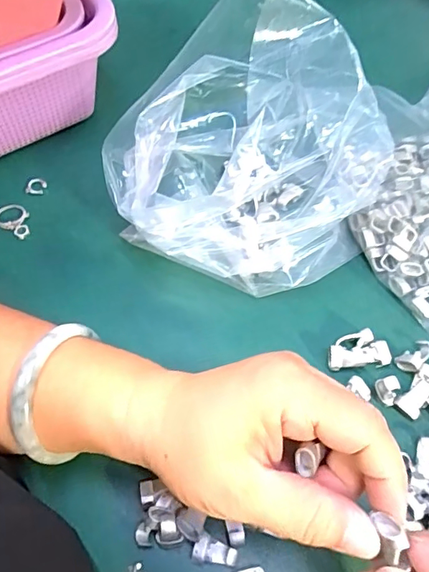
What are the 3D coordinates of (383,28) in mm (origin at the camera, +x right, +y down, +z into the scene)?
(175, -267, 497)

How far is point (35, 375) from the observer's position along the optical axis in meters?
0.23

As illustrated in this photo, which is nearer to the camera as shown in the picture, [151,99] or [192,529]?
[192,529]

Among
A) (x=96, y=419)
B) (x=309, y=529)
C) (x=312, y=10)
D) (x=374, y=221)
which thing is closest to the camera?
(x=309, y=529)

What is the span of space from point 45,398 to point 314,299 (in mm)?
178

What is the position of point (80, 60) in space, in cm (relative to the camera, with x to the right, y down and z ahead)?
(-9.0, -15.3, 32.5)

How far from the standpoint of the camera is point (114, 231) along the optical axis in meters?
0.35

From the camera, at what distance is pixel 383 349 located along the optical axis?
0.984 ft

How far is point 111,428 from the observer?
21.5 cm

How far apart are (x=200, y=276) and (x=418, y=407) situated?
6.15 inches

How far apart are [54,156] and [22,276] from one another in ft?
0.37

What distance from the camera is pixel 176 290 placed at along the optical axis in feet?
1.07

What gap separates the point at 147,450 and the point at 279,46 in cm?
24.5

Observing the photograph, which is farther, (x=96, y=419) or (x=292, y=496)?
(x=96, y=419)

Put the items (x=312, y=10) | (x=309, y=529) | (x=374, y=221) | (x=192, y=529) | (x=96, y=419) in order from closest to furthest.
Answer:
(x=309, y=529), (x=96, y=419), (x=192, y=529), (x=312, y=10), (x=374, y=221)

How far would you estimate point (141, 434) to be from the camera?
20.9 centimetres

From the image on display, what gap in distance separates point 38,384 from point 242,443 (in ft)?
0.32

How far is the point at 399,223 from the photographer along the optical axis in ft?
1.09

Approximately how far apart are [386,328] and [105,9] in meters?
0.29

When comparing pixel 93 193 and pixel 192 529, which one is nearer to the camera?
pixel 192 529

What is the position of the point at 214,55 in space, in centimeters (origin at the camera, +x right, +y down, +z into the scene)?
(0.0, -15.2, 31.7)

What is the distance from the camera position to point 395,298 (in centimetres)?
32.6

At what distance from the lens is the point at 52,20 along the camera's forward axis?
12.79 inches
